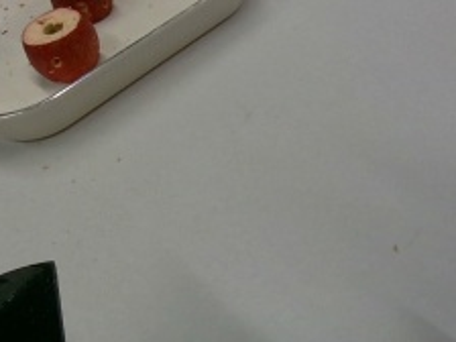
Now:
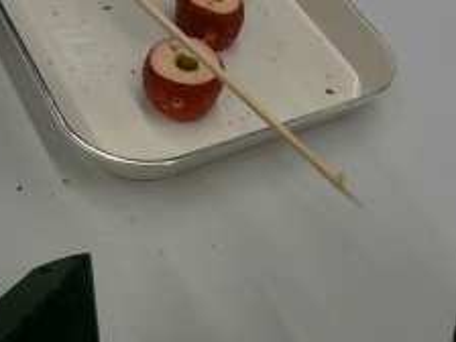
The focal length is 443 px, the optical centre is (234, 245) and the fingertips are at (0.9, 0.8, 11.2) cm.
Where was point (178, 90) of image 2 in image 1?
[50, 50]
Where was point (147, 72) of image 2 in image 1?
[26, 50]
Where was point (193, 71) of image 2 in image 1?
[59, 30]
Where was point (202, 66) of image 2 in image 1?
[66, 23]
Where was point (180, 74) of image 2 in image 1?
[48, 37]
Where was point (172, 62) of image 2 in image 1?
[41, 32]
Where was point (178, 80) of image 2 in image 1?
[46, 42]
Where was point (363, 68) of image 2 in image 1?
out of view
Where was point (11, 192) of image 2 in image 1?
out of view
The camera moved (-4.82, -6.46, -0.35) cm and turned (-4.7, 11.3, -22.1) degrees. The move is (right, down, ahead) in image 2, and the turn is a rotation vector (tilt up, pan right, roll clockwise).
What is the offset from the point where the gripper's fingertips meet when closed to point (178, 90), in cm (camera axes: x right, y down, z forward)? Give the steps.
Same point in image 1: (50, 50)
Lens distortion: small
Corrected for the turn = (50, 50) rotated by (4.7, -11.3, 22.1) degrees = (39, -97)
Parallax in y = -97 - 90 = -187 px
Pixels from centre = -97 - 245 = -342 px
Depth = (focal length · move down - pixels from centre · move ahead) / parallax = (443 · (-6.46) - (-342) · (-0.35)) / (-187) = (-2861.78 - 119.7) / (-187) = -2981.48 / (-187) = 15.9 cm
Right of the camera = (x - centre x) · depth / focal length = (178 - 234) · 15.9 / 443 = -2.0 cm
Down from the camera = (y - centre y) · depth / focal length = (90 - 245) · 15.9 / 443 = -5.6 cm
Offset = (right, down, depth) - fingertips = (-2.0, -5.6, 15.9) - (0.9, 0.8, 11.2) = (-2.9, -6.4, 4.7) cm
Is that point where the fingertips would close? no
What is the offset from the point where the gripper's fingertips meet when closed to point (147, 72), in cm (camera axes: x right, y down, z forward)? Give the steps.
Same point in image 1: (26, 50)
Lens distortion: small
Corrected for the turn = (26, 50) rotated by (4.7, -11.3, 22.1) degrees = (11, -112)
Parallax in y = -112 - 72 = -184 px
Pixels from centre = -112 - 245 = -357 px
Depth = (focal length · move down - pixels from centre · move ahead) / parallax = (443 · (-6.46) - (-357) · (-0.35)) / (-184) = (-2861.78 - 124.95) / (-184) = -2986.73 / (-184) = 16.2 cm
Right of the camera = (x - centre x) · depth / focal length = (147 - 234) · 16.2 / 443 = -3.2 cm
Down from the camera = (y - centre y) · depth / focal length = (72 - 245) · 16.2 / 443 = -6.3 cm
Offset = (right, down, depth) - fingertips = (-3.2, -6.3, 16.2) - (0.9, 0.8, 11.2) = (-4.1, -7.1, 5.0) cm
Is that point where the fingertips would close? no
